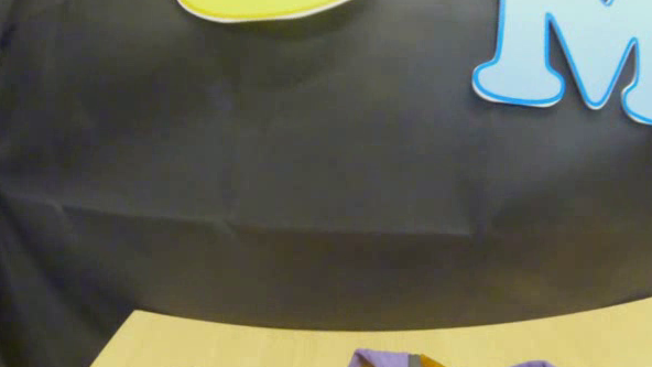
What is the depth value of the spot at pixel <404, 291>? Answer: 48.4 cm
Estimate the camera's range to the spot at pixel <237, 116>. Answer: 46.3 cm
Which is nearer to us in this shot, the spot at pixel <330, 53> or the spot at pixel <175, 287>? Answer: the spot at pixel <330, 53>
Depth reading at the spot at pixel <379, 131>? Answer: 44.0 cm
For this image, is the spot at pixel <445, 337> less than 100 cm away from the camera? Answer yes or no. Answer: yes
Depth of the spot at pixel <113, 90> from the viewer? Answer: 48.5 cm
So how far is the spot at pixel <175, 287> from the spot at pixel <404, 291>? Answer: 37.2 cm
